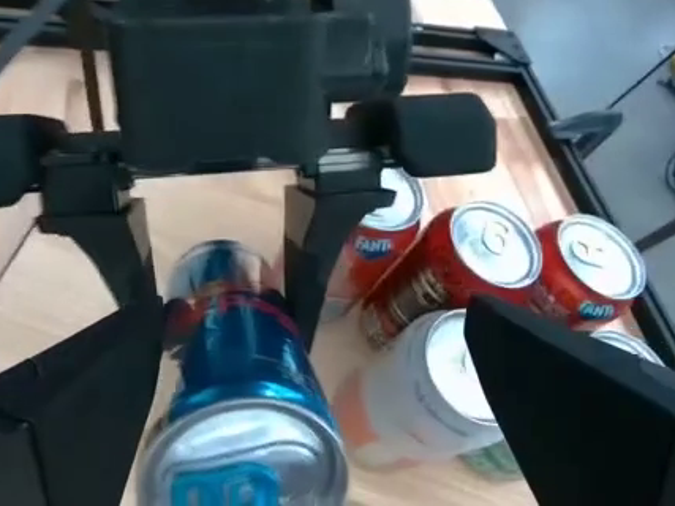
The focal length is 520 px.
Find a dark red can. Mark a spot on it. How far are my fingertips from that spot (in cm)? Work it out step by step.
Where the fingertips would meet: at (321, 311), depth ~ 10.9 cm
Dark red can: at (475, 255), depth ~ 27.1 cm
Forward = object depth - fingertip depth = 27.1 - 10.9 = 16.2 cm
Right of the fingertips ~ 9.7 cm
Down from the fingertips ~ -0.2 cm
Distance = sqrt(forward**2 + right**2 + down**2) = sqrt(16.2**2 + 9.7**2 + (-0.2)**2) = 18.9 cm
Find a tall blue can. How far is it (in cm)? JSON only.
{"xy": [247, 445], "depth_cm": 11.1}
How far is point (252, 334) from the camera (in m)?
0.138
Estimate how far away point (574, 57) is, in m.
2.138
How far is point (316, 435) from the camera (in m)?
0.114
